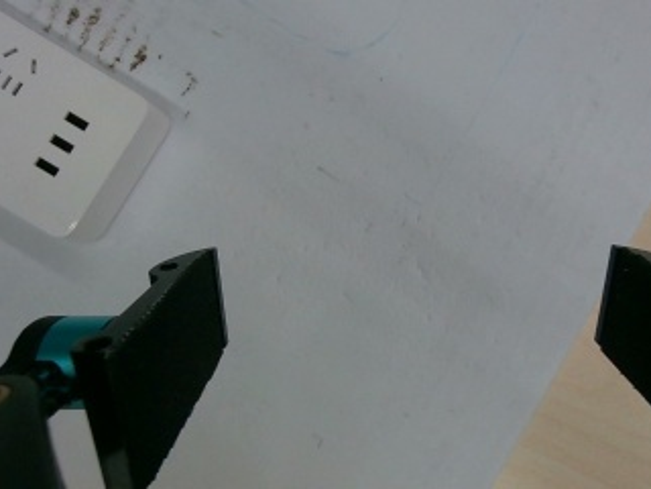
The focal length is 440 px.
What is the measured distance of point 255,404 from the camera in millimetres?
255

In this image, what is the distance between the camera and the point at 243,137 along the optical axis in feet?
0.866

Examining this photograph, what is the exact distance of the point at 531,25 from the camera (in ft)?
0.851

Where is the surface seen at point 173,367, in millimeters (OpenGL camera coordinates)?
(-27, -22, -81)

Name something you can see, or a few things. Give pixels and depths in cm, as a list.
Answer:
- strip [25, 131]: 23.8 cm

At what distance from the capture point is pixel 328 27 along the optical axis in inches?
10.43

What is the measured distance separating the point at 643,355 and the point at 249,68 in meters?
0.248

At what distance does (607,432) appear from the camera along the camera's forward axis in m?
0.250

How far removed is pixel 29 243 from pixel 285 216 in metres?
0.147

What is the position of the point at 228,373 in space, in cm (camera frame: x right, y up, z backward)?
(-5.4, -7.4, -25.7)

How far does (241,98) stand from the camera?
0.870 ft

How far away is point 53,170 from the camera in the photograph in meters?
0.237

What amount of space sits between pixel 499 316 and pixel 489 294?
0.56 inches

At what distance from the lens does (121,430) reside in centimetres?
6.5

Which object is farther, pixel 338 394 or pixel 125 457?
pixel 338 394

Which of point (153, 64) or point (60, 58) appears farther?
point (153, 64)

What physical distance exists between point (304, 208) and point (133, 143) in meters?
0.096

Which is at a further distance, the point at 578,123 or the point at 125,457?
the point at 578,123
